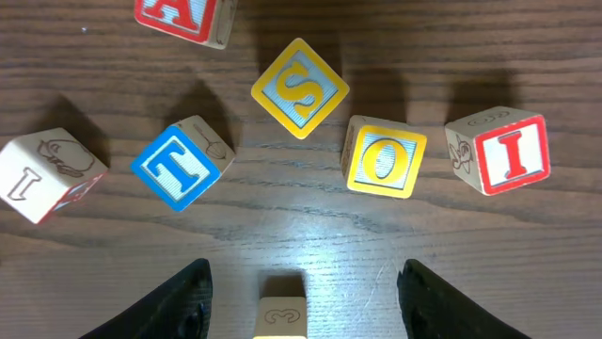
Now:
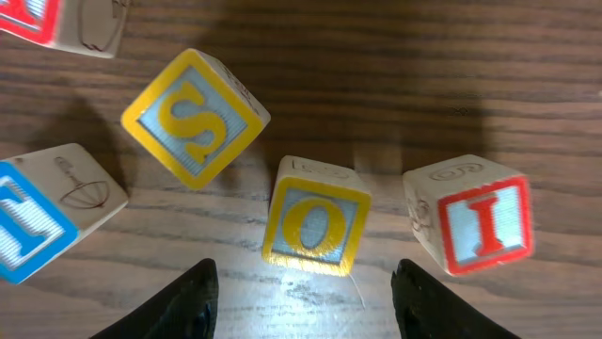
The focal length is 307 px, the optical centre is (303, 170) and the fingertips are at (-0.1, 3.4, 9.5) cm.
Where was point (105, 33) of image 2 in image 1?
[225, 31]
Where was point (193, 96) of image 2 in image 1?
[300, 71]
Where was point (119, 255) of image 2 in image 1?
[227, 200]
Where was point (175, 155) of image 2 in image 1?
[287, 114]
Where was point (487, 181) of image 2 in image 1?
[513, 121]
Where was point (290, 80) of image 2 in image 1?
[356, 56]
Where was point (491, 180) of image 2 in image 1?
[516, 121]
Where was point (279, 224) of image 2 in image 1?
[360, 161]
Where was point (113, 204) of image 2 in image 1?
[229, 158]
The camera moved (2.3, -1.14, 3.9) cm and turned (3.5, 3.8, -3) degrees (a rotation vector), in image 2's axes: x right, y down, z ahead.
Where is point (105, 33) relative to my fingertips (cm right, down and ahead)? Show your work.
Same point in image 1: (225, 31)
Lens distortion: small
With the camera's turn undone = (225, 31) rotated by (-3.5, -3.8, 3) degrees = (212, 46)
Shift in x = 212 − 105 = 107 px
Pixels from centre = 212 − 303 = -91 px
Depth = (focal length × move right − pixels from centre × move ahead) / shift = (307 × 2.3 − (-91) × 3.9) / 107 = (706.1 − (-354.9)) / 107 = 1061 / 107 = 9.9 cm
Right of the camera = (x − centre x) × depth / focal length = (105 − 303) × 9.9 / 307 = -6.4 cm
Down from the camera = (y − centre y) × depth / focal length = (33 − 170) × 9.9 / 307 = -4.4 cm
From the fingertips = (right, down, depth) − fingertips = (-6.4, -4.4, 9.9) − (-0.1, 3.4, 9.5) = (-6.3, -7.8, 0.4) cm
Between the fingers? no
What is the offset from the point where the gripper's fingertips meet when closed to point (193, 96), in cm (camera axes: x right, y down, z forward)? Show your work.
Same point in image 1: (300, 71)
Lens distortion: small
With the camera's turn undone = (300, 71) rotated by (-3.5, -3.8, 3) degrees = (284, 91)
Shift in x = 284 − 193 = 91 px
Pixels from centre = 284 − 303 = -19 px
Depth = (focal length × move right − pixels from centre × move ahead) / shift = (307 × 2.3 − (-19) × 3.9) / 91 = (706.1 − (-74.1)) / 91 = 780.2 / 91 = 8.6 cm
Right of the camera = (x − centre x) × depth / focal length = (193 − 303) × 8.6 / 307 = -3.1 cm
Down from the camera = (y − centre y) × depth / focal length = (96 − 170) × 8.6 / 307 = -2.1 cm
From the fingertips = (right, down, depth) − fingertips = (-3.1, -2.1, 8.6) − (-0.1, 3.4, 9.5) = (-3.0, -5.5, -0.9) cm
Between the fingers? no
